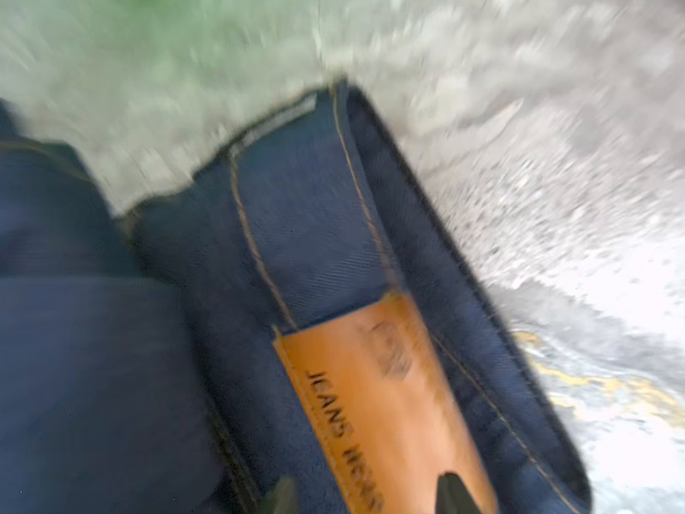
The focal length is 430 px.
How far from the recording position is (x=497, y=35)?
140 mm

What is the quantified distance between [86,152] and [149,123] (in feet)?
0.123

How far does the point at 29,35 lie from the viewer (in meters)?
0.203

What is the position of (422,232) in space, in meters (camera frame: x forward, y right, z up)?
(0.150, 0.028, 0.008)

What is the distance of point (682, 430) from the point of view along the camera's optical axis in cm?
13.6

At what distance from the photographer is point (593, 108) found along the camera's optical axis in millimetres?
133

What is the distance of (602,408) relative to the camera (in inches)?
5.62

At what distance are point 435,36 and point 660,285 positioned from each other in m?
0.108

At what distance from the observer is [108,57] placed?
0.191 m

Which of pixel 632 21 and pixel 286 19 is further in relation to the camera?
pixel 286 19

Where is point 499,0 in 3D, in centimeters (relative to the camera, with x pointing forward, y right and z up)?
(13.8, 5.2, 8.0)

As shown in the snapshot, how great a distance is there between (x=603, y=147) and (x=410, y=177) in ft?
0.207

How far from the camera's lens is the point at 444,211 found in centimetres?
15.2

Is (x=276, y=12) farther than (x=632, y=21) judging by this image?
Yes

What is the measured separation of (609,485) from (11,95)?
30.0 cm

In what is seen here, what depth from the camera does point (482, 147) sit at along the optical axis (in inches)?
5.73

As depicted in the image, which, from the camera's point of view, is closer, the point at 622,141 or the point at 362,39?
the point at 622,141

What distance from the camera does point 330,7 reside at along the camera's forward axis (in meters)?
0.157

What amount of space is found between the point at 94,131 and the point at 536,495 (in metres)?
0.224

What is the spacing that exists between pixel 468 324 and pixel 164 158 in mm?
142

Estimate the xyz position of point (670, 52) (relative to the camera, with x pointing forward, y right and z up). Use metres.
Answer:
(0.125, 0.100, 0.058)
